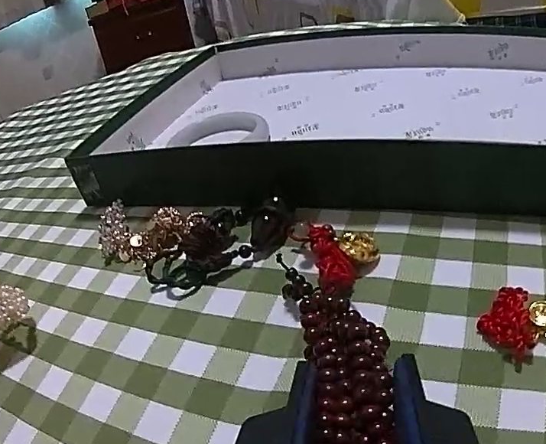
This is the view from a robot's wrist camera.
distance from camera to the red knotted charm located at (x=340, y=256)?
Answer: 7.0 inches
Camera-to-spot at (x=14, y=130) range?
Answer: 20.8 inches
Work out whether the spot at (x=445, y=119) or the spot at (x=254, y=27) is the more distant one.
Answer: The spot at (x=254, y=27)
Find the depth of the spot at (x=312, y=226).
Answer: 7.7 inches
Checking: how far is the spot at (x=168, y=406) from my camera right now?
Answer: 5.9 inches
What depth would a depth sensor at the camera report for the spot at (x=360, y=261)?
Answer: 7.0 inches
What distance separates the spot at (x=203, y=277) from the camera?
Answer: 7.9 inches
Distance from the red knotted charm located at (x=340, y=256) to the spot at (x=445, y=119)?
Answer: 5.7 inches
